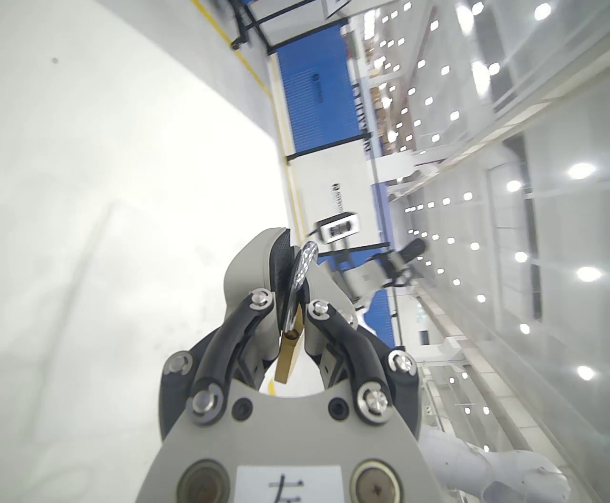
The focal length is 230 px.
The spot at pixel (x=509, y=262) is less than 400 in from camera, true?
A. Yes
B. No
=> A
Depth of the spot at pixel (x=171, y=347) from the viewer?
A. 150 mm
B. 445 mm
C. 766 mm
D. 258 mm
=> D
